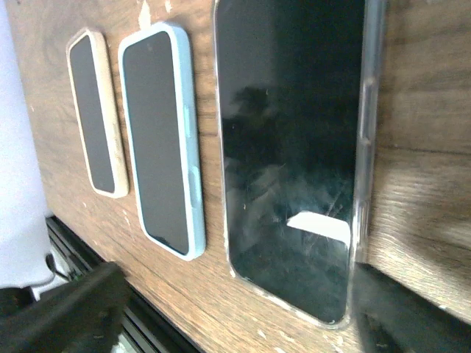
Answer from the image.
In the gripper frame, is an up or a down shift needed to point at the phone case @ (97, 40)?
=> up
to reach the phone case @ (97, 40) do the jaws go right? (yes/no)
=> no
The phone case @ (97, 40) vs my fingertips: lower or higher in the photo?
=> higher
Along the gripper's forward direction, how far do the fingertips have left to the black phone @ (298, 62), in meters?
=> approx. 0.044 m
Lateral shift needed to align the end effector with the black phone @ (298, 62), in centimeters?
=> right by 2.2 cm
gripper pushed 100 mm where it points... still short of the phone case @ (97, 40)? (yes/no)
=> yes
